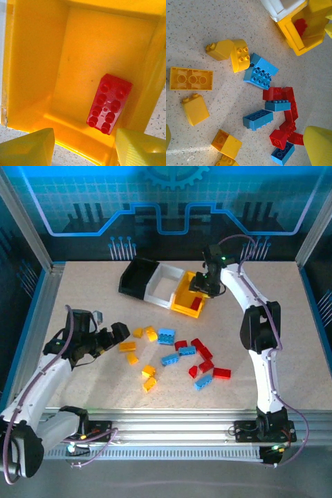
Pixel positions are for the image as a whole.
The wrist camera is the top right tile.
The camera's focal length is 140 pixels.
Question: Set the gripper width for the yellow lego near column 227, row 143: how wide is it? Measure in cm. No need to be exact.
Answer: Roughly 3 cm

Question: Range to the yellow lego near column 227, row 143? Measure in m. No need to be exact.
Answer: Roughly 0.23 m

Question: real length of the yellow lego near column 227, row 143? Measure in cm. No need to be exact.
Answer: Roughly 5 cm

